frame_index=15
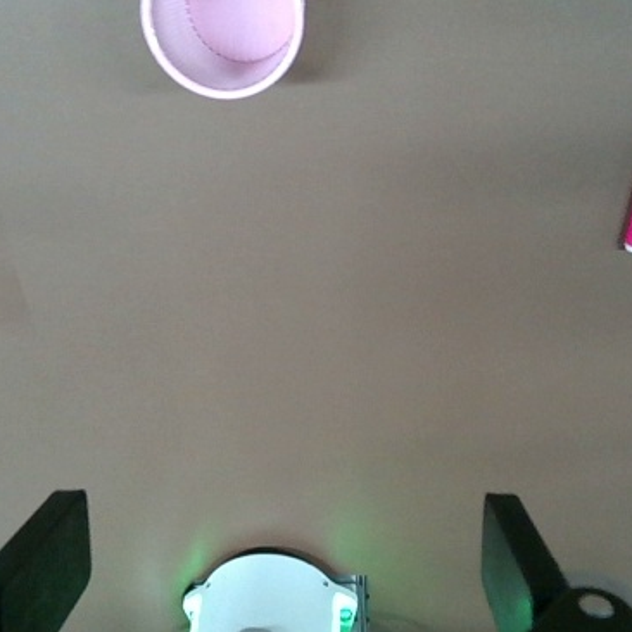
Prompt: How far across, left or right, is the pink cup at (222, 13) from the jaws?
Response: 6.2 centimeters left.

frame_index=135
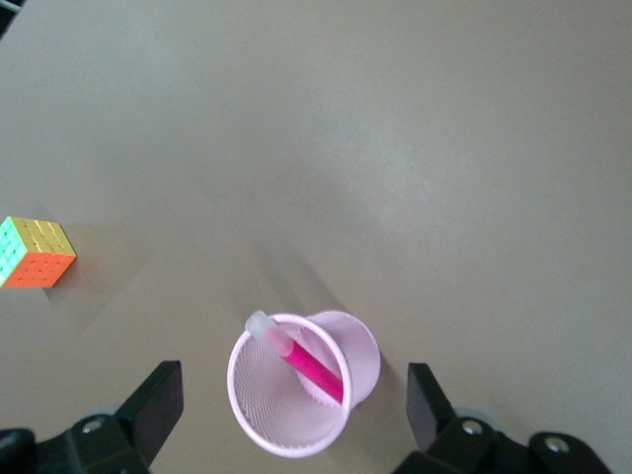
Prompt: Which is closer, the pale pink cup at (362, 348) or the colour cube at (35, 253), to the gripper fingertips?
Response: My pick is the pale pink cup.

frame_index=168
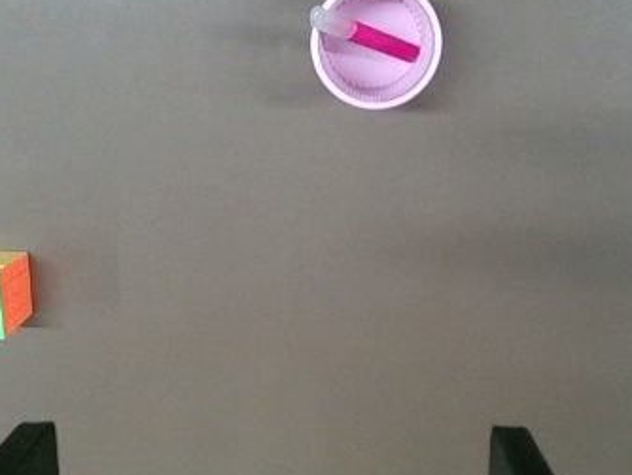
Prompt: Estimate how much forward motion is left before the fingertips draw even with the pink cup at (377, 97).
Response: About 39.0 centimeters along the axis.

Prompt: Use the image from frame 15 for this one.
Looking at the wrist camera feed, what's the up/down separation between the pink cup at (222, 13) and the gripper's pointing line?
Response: Looks like 21.8 centimeters up.

